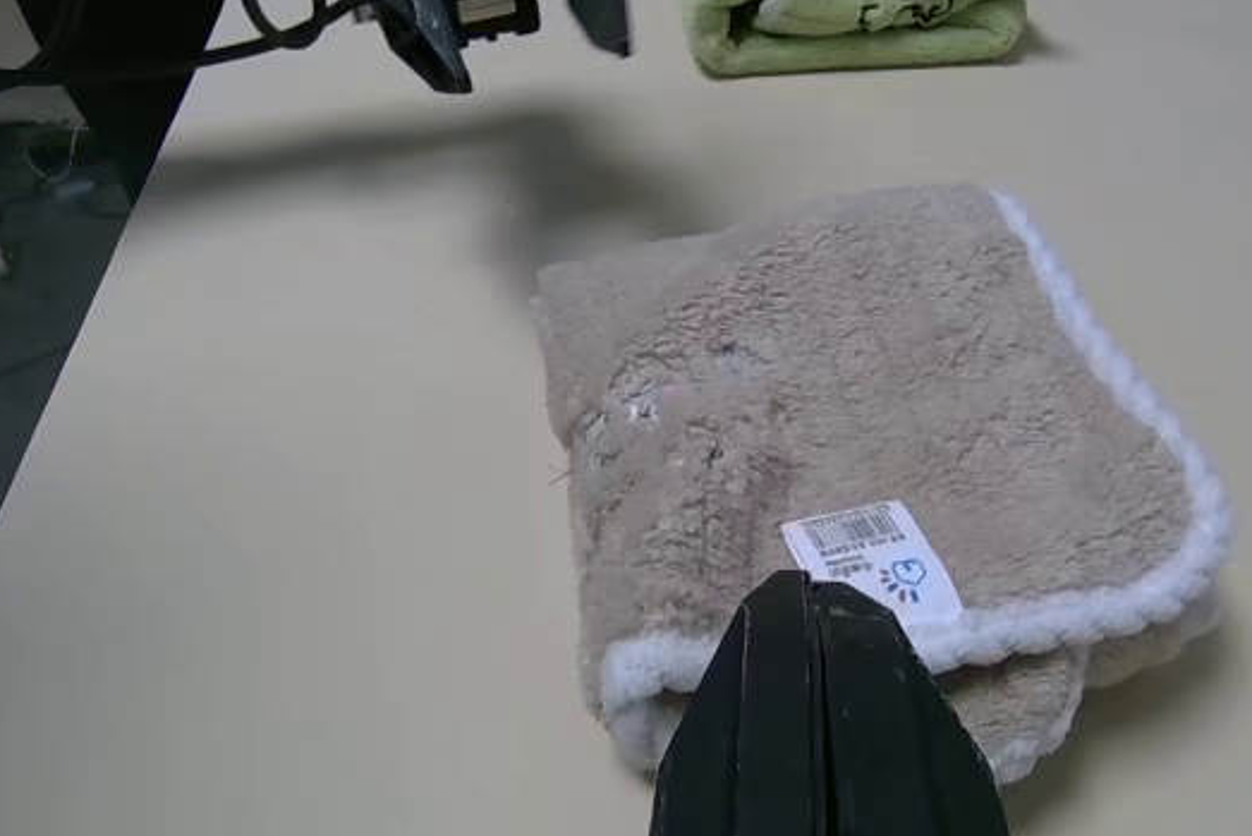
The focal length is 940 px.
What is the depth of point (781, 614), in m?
0.12
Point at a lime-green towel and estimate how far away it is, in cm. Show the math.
Pixel: (760, 13)
Edge pixels: (685, 15), (1025, 15)
Span in pixels = 1025 - 685 = 340 px
True span ≈ 17.4 cm
Depth = focal length × true span / span in pixels = 940 × 17.4 / 340 = 48.1 cm
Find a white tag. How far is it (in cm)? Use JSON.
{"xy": [872, 547], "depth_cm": 18.9}
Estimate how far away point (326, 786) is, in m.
0.20
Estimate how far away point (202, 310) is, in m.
0.34
